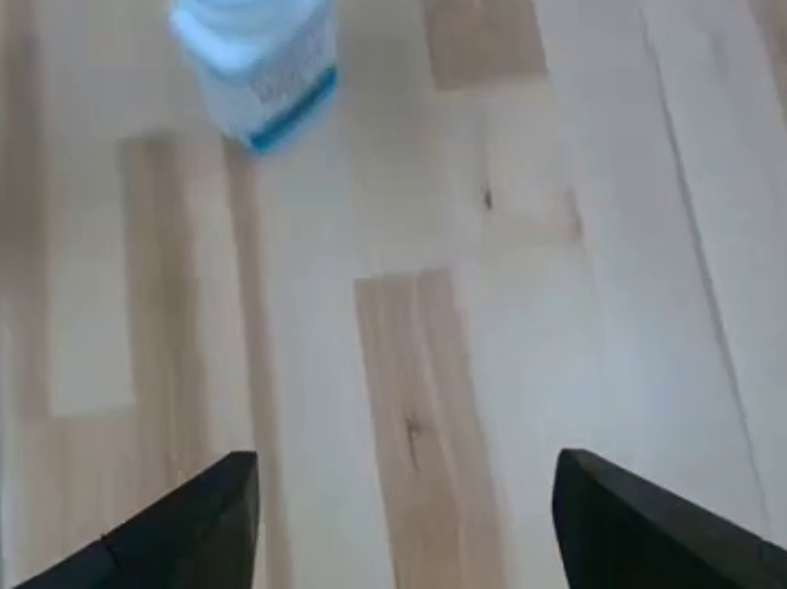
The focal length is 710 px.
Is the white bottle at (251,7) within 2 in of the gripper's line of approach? No.
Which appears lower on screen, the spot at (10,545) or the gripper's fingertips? The spot at (10,545).
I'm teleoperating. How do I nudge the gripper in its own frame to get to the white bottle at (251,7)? Left 1.5 in, up 3.2 in, forward 5.4 in.
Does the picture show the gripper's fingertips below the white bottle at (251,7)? Yes.
